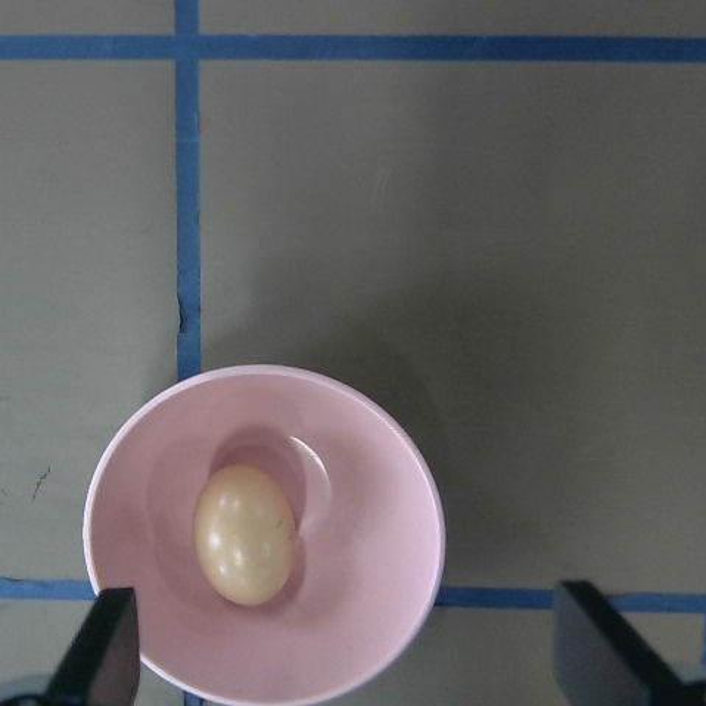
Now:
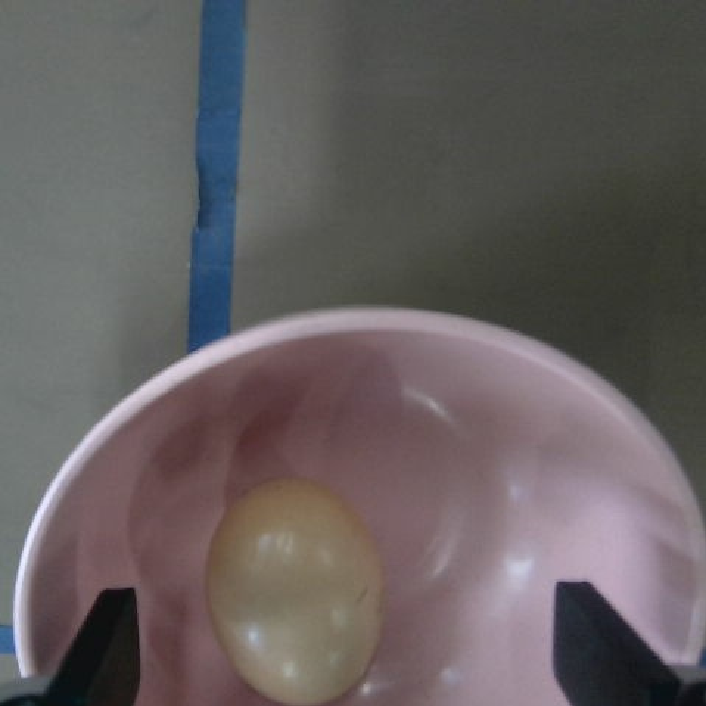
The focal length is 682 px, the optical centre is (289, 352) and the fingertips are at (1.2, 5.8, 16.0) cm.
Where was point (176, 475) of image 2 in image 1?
[173, 468]
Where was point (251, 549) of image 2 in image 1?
[216, 505]
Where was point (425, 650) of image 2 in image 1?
[320, 570]
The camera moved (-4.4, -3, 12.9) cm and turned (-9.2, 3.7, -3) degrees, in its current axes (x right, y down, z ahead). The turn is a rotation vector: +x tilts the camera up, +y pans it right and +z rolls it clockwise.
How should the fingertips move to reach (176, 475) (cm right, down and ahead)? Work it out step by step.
Same point in image 1: (173, 468)
Lens distortion: small
Without the rotation = (173, 468) rotated by (9.2, -3.7, 3) degrees = (126, 351)
Disparity in y = 351 − 475 = -124 px
Pixels from centre = 351 − 352 = -1 px
Depth = (focal length × move down − pixels from centre × move ahead) ÷ disparity = (682 × (-3) − (-1) × 12.9) ÷ (-124) = (-2046 − (-12.9)) ÷ (-124) = -2033.1 ÷ (-124) = 16.4 cm
Right of the camera = (x − centre x) × depth ÷ focal length = (176 − 289) × 16.4 ÷ 682 = -2.7 cm
Down from the camera = (y − centre y) × depth ÷ focal length = (475 − 352) × 16.4 ÷ 682 = 3.0 cm
From the fingertips = (right, down, depth) − fingertips = (-2.7, 3.0, 16.4) − (1.2, 5.8, 16.0) = (-3.9, -2.8, 0.4) cm
Between the fingers? no
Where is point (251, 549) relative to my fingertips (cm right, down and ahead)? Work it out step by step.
Same point in image 1: (216, 505)
Lens distortion: small
Without the rotation = (216, 505) rotated by (9.2, -3.7, 3) degrees = (168, 389)
Disparity in y = 389 − 549 = -160 px
Pixels from centre = 389 − 352 = 37 px
Depth = (focal length × move down − pixels from centre × move ahead) ÷ disparity = (682 × (-3) − 37 × 12.9) ÷ (-160) = (-2046 − 477.3) ÷ (-160) = -2523.3 ÷ (-160) = 15.8 cm
Right of the camera = (x − centre x) × depth ÷ focal length = (251 − 289) × 15.8 ÷ 682 = -0.9 cm
Down from the camera = (y − centre y) × depth ÷ focal length = (549 − 352) × 15.8 ÷ 682 = 4.6 cm
From the fingertips = (right, down, depth) − fingertips = (-0.9, 4.6, 15.8) − (1.2, 5.8, 16.0) = (-2.1, -1.2, -0.2) cm
Between the fingers? maybe
